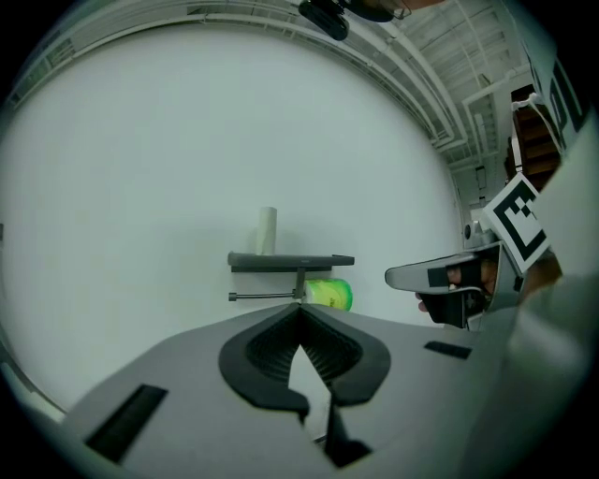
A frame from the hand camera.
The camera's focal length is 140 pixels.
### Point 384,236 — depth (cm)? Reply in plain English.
The depth is 51.9 centimetres.

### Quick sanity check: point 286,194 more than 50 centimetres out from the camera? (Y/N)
N

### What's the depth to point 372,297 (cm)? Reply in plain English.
Approximately 48.0 centimetres.

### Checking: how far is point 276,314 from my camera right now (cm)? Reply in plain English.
About 8.8 centimetres.

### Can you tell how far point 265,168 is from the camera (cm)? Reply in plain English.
About 34.9 centimetres from the camera.

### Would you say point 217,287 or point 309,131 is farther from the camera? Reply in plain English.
Point 309,131 is more distant.

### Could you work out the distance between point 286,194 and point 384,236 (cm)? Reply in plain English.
It comes to 41.9 centimetres.

